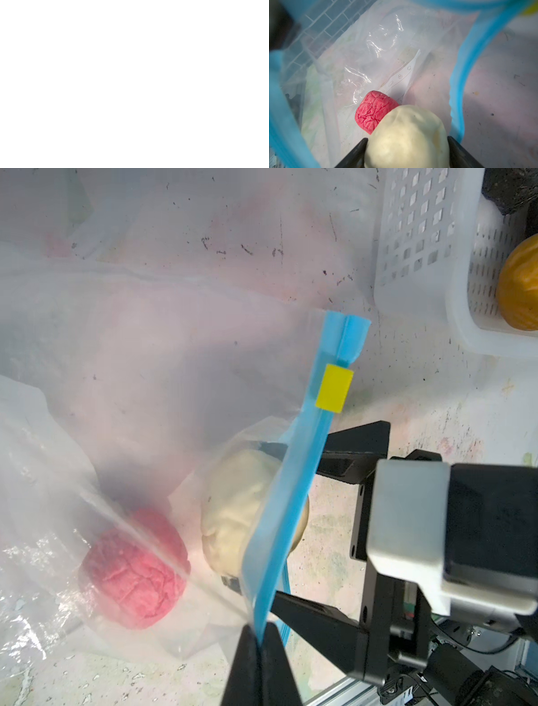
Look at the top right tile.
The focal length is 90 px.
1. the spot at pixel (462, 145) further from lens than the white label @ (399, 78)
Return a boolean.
False
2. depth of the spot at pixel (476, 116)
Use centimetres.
13.5 centimetres.
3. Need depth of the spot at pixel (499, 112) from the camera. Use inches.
5.0 inches.
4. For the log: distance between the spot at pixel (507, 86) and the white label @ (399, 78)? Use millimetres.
178 millimetres.
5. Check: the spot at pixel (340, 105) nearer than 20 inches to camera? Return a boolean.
True
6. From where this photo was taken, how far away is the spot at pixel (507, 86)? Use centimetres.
13.5 centimetres.
